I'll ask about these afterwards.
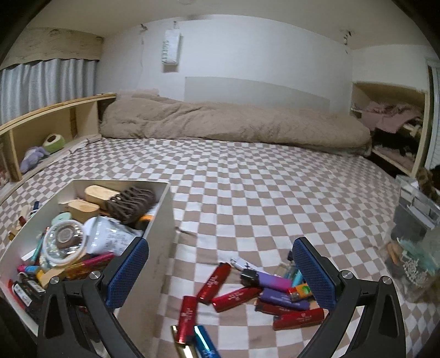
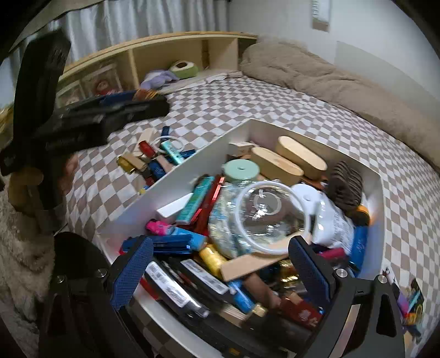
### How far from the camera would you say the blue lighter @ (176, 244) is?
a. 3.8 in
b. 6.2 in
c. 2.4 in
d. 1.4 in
b. 6.2 in

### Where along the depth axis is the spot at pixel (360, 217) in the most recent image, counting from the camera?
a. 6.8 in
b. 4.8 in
a. 6.8 in

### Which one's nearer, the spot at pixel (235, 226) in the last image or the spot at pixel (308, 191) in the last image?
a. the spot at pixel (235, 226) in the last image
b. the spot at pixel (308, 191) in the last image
a. the spot at pixel (235, 226) in the last image

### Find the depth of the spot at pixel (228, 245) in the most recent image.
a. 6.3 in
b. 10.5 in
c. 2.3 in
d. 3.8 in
a. 6.3 in

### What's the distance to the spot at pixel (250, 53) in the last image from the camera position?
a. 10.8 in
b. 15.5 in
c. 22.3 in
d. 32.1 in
d. 32.1 in

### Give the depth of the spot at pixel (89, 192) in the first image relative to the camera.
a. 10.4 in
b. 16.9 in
a. 10.4 in

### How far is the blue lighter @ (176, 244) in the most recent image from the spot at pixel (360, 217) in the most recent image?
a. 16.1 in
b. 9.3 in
b. 9.3 in

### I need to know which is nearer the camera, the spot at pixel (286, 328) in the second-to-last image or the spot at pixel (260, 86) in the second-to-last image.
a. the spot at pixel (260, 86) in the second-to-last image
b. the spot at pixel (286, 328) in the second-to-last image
b. the spot at pixel (286, 328) in the second-to-last image

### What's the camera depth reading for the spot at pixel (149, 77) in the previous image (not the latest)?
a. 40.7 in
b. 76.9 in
a. 40.7 in

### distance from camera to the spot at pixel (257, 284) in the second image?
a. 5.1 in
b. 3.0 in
a. 5.1 in

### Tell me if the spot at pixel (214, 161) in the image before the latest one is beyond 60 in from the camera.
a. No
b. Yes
a. No

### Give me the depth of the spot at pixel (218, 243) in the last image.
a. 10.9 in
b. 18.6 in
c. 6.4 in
c. 6.4 in

